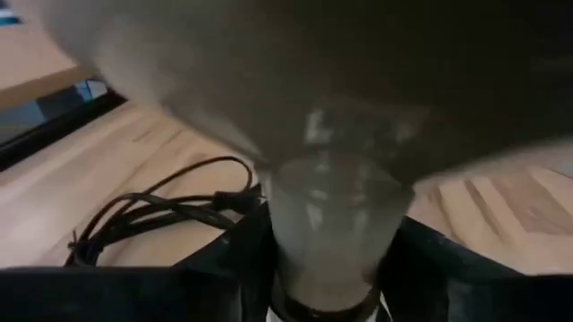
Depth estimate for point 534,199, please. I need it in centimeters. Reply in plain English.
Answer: Seen from the camera, point 534,199 lies at a depth of 24.8 cm.
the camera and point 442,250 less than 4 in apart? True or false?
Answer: true
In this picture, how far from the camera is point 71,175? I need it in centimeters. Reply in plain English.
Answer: The distance between the lens and point 71,175 is 29.5 cm.
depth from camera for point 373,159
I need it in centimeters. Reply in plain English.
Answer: The distance from the camera to point 373,159 is 5.9 cm.
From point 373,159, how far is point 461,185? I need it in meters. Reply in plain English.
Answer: Between point 373,159 and point 461,185, the distance is 0.253 m.
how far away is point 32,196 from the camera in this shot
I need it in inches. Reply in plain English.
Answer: Point 32,196 lies at roughly 10.5 in from the camera.
